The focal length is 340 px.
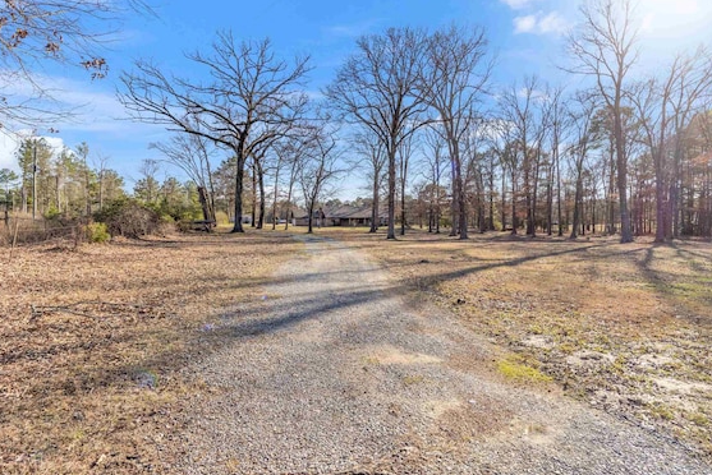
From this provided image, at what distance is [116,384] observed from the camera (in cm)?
293

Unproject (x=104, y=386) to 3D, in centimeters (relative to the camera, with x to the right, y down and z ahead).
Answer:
(-202, 120, 290)

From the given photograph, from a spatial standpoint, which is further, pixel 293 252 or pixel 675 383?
pixel 293 252

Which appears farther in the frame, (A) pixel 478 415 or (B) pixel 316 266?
(B) pixel 316 266

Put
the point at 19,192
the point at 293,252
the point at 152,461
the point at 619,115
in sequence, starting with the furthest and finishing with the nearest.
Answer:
the point at 19,192, the point at 619,115, the point at 293,252, the point at 152,461

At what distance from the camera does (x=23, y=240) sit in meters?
10.9

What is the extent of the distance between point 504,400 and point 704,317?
442 centimetres

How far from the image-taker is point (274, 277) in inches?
303

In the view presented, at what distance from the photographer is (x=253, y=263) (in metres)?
9.64

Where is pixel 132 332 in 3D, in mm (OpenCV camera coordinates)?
(-2629, 1117, 4218)

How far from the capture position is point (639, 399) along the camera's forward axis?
2698 millimetres

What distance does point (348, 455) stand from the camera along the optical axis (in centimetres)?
207

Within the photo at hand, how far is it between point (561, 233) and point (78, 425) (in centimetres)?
3620

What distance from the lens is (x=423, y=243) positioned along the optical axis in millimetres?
19050

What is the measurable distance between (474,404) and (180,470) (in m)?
1.99

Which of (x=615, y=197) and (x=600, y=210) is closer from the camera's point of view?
(x=615, y=197)

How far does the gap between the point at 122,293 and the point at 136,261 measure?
3851mm

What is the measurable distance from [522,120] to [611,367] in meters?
31.6

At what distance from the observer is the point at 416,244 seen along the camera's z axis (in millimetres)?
17935

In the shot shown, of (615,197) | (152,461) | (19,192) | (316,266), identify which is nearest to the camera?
(152,461)

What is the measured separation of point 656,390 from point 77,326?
19.9 ft

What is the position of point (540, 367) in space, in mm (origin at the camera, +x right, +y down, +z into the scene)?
(1826, 1277, 3369)

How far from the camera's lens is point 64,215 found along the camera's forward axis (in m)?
12.5
